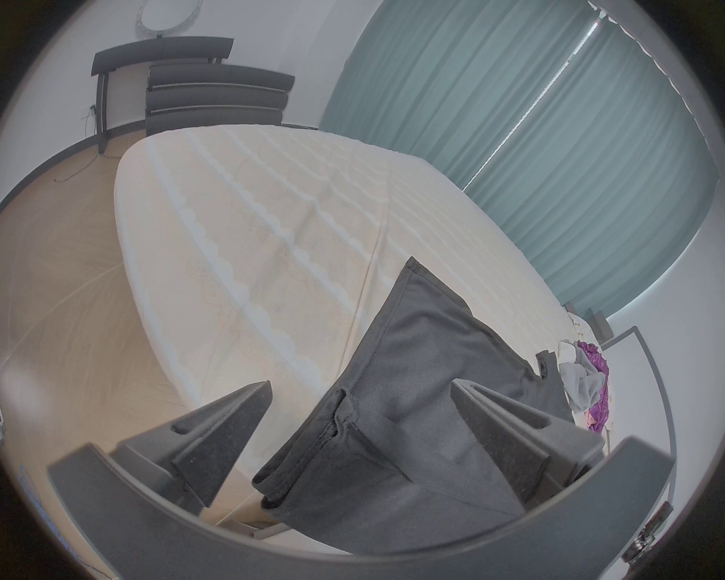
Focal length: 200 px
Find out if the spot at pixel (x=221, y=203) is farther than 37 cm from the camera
No
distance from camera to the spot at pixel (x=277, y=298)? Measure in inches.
6.4 in
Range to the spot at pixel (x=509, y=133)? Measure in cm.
93.2 cm
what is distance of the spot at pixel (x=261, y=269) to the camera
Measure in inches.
6.7 in
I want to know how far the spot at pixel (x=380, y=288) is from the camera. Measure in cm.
22.9 cm
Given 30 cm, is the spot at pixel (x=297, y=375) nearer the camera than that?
Yes
